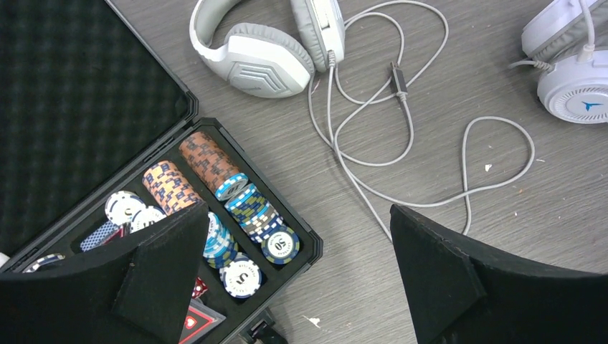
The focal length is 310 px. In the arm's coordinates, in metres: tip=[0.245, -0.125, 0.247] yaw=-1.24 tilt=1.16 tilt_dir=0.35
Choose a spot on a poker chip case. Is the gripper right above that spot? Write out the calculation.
Poker chip case: pixel (102, 116)
Spot straight below the gripper: (309, 240)
Error right in the image ≈ -0.228 m
Error up in the image ≈ 0.132 m
Image right, in the arm's axes = (cos(yaw), sin(yaw)) = (cos(-1.24), sin(-1.24)) = (0.325, -0.946)
Image up, in the arm's axes = (-sin(yaw), cos(yaw)) = (0.946, 0.325)
Move = error right × image right + error up × image up = -0.228 × (0.325, -0.946) + 0.132 × (0.946, 0.325) = (0.051, 0.259) m
Goal = tip + move = (0.245, -0.125) + (0.051, 0.259) = (0.296, 0.134) m
Distance to move = √(0.051² + 0.259²) = 0.264 m
Lined up (within 0.02 m)? 0.264 ≥ 0.02, so no
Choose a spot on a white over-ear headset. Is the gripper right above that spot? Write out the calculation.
White over-ear headset: pixel (260, 61)
Spot straight below the gripper: (309, 240)
Error right in the image ≈ -0.049 m
Error up in the image ≈ 0.183 m
Image right, in the arm's axes = (cos(yaw), sin(yaw)) = (cos(-1.24), sin(-1.24)) = (0.325, -0.946)
Image up, in the arm's axes = (-sin(yaw), cos(yaw)) = (0.946, 0.325)
Move = error right × image right + error up × image up = -0.049 × (0.325, -0.946) + 0.183 × (0.946, 0.325) = (0.157, 0.106) m
Goal = tip + move = (0.245, -0.125) + (0.157, 0.106) = (0.402, -0.019) m
Distance to move = √(0.157² + 0.106²) = 0.189 m
Lined up (within 0.02 m)? 0.189 ≥ 0.02, so no
